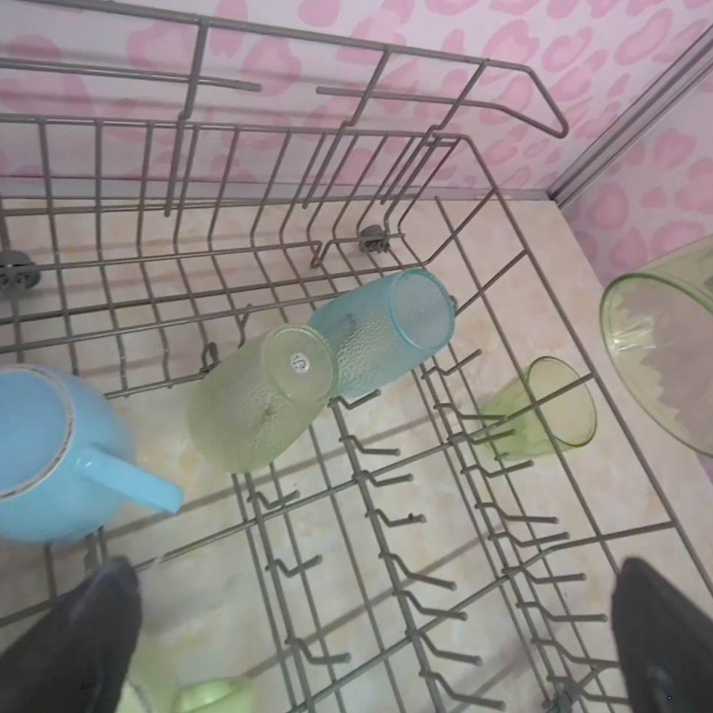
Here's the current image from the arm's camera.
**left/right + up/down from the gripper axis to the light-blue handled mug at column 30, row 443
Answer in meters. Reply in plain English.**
To line the gripper up with the light-blue handled mug at column 30, row 443 in its own frame, it should move 0.150 m left and 0.065 m down.

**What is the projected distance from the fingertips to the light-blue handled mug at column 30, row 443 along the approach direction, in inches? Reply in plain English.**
The approach-axis offset between the TCP and the light-blue handled mug at column 30, row 443 is 4.5 in.

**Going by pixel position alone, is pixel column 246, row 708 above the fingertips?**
No.

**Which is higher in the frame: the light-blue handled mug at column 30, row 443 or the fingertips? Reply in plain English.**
The light-blue handled mug at column 30, row 443 is higher in the frame.

